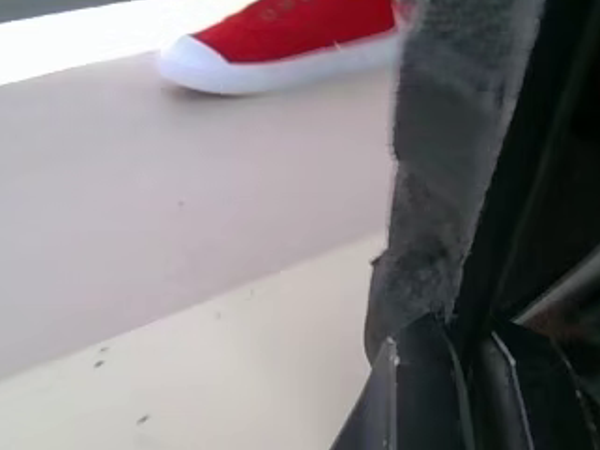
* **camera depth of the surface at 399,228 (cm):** 11
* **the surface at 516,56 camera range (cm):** 7
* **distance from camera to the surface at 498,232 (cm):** 8
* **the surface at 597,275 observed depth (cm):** 11
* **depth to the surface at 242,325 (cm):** 26
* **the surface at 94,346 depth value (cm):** 26
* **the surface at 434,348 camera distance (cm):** 8
